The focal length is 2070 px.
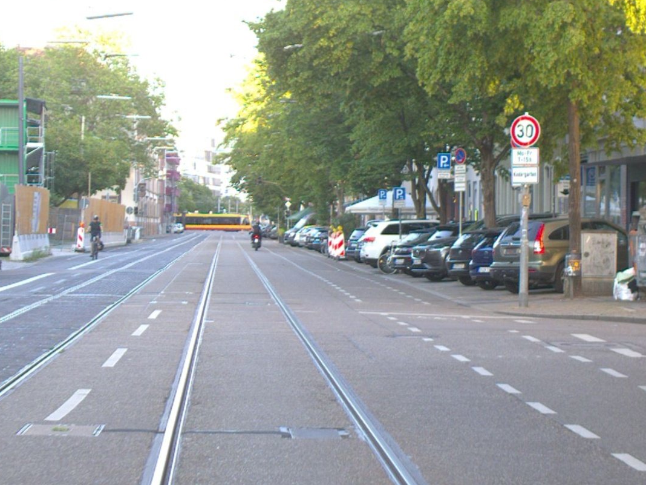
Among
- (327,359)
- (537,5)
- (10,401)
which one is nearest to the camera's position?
(10,401)

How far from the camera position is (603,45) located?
133 ft

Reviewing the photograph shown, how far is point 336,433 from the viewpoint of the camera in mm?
14343

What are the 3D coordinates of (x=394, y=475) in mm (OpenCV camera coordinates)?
(416, 1356, 12199)

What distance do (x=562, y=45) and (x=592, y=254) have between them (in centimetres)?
455

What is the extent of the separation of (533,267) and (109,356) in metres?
25.4

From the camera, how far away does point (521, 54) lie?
43.7m

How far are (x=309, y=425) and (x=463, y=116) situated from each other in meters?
43.9

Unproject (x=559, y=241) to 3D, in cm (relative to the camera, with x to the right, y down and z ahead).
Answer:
(516, -2, 4552)

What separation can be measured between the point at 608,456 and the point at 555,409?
3.29m

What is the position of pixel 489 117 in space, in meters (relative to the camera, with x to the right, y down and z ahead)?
(4.37, -3.29, 55.04)

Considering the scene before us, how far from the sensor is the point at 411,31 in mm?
53280

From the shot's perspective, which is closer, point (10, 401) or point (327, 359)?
point (10, 401)

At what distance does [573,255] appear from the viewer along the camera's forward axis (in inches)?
1800

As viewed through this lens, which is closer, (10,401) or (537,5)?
(10,401)

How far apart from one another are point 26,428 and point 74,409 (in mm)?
1541

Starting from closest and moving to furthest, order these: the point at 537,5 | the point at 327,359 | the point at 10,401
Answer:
the point at 10,401 → the point at 327,359 → the point at 537,5

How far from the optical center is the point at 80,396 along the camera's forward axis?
16970 mm

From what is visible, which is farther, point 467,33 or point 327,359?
point 467,33

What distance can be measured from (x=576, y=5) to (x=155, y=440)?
26.0 m

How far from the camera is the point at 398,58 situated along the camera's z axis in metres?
53.2

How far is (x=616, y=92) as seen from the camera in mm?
40785

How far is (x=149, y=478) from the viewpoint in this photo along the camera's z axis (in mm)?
11820
